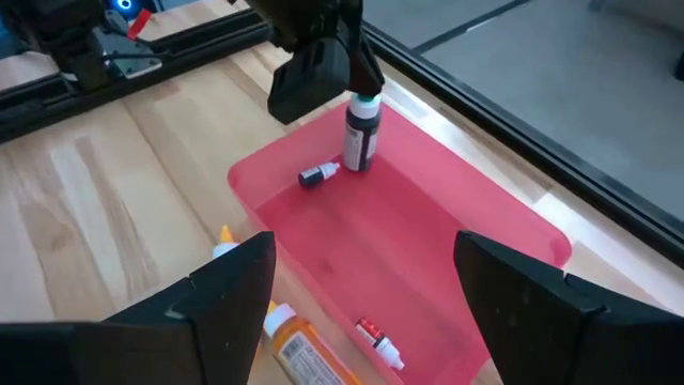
If the gripper moves 0.5 meters in the direction it points, is it still short of the dark food coloring bottle seen at [359, 136], or not? Write 1 for yes and 0 for no. -> 0
